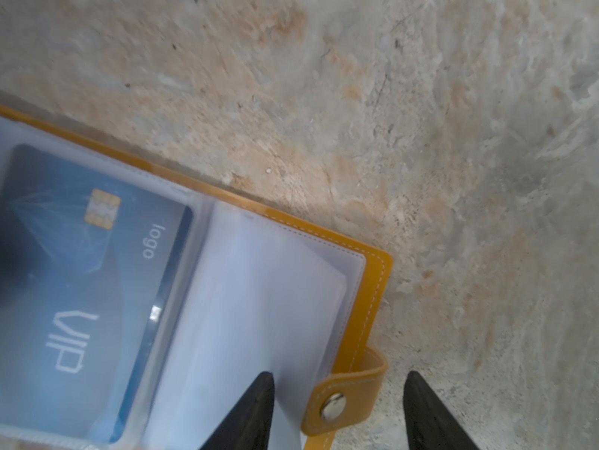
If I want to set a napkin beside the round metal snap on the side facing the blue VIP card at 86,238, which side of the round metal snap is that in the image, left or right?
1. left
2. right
1
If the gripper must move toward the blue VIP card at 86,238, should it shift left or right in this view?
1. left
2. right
1
